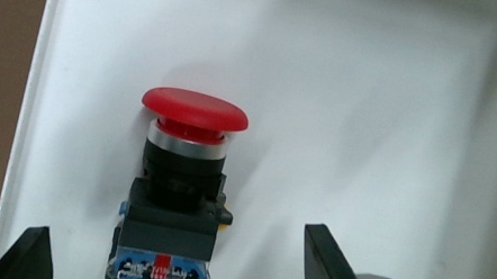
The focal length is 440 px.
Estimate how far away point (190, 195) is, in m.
0.149
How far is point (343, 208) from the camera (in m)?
0.189
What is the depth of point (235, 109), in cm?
15.8
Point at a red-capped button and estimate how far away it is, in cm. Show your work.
Pixel: (197, 117)
Opposite edges: (143, 102), (242, 130)
Apparent span = √((242 - 143)² + (130 - 102)²) = 103 px
True span ≈ 3.5 cm
Distance from the camera = focal length · true span / apparent span = 440 · 3.5 / 103 = 15.0 cm
